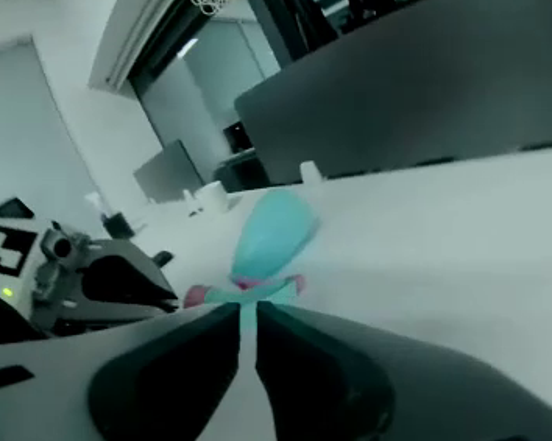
How far back from the lens is the spot at (36, 142)?
A. 104 centimeters B. 216 centimeters C. 150 centimeters
A. 104 centimeters
Is it the case that the spot at (254, 190) lies farther from the camera than the spot at (329, 310)?
A. No B. Yes
B. Yes
Tell me the distance between the camera and the spot at (440, 189).
A. 30 centimeters B. 15 centimeters
A. 30 centimeters
Of the two, the spot at (364, 197) and the spot at (74, 24), which is closest to the camera?
A. the spot at (364, 197) B. the spot at (74, 24)
A. the spot at (364, 197)
Straight-line distance, the spot at (364, 197) to the spot at (254, 190)?
A. 18 centimeters B. 36 centimeters C. 75 centimeters
B. 36 centimeters
Camera distance of the spot at (317, 81)?
A. 37 centimeters B. 21 centimeters
A. 37 centimeters
Between the spot at (36, 142) and the spot at (317, 81), how far is it?
A. 177 centimeters B. 37 centimeters C. 81 centimeters
A. 177 centimeters
